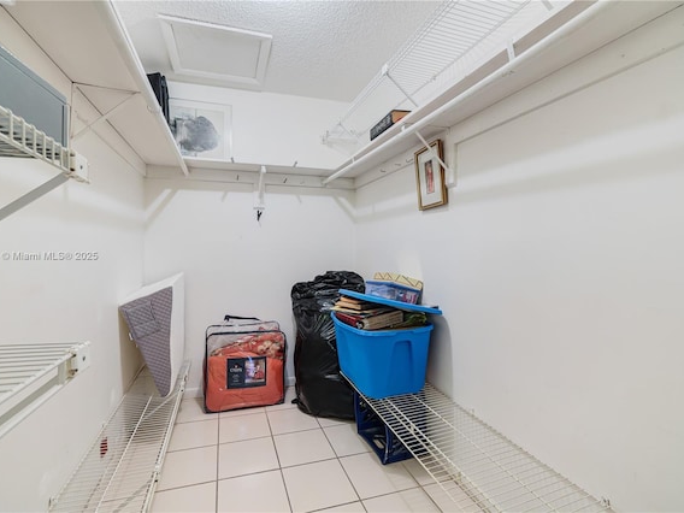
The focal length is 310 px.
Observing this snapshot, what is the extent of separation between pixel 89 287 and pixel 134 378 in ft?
3.11

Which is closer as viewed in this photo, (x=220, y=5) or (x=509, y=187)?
(x=509, y=187)

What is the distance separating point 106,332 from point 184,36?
68.0 inches

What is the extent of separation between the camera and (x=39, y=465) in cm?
95

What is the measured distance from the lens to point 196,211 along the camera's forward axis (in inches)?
94.8

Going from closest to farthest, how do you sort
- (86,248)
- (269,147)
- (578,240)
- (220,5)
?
1. (578,240)
2. (86,248)
3. (220,5)
4. (269,147)

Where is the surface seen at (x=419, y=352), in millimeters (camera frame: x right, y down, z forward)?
(390, 485, 1609)

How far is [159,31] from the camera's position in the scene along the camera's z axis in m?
1.77

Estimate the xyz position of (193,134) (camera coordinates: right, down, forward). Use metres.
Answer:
(-1.14, -0.93, 2.34)

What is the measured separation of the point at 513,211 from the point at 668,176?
0.47 meters

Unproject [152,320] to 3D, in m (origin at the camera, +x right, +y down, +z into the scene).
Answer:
(-1.04, 0.35, 1.68)

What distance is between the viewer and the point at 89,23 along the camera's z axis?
0.89 metres

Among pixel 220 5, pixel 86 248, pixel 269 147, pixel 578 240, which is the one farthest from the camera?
pixel 269 147

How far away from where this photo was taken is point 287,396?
242cm

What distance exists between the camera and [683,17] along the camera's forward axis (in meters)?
0.84

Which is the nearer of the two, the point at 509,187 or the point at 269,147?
the point at 509,187

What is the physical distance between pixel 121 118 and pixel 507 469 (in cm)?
231

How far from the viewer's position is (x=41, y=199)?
3.26 feet

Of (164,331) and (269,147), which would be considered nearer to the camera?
(164,331)

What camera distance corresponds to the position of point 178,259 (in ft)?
7.73

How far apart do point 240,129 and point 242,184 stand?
43cm

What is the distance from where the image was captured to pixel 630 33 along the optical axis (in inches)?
36.8

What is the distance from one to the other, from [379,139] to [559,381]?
56.4 inches
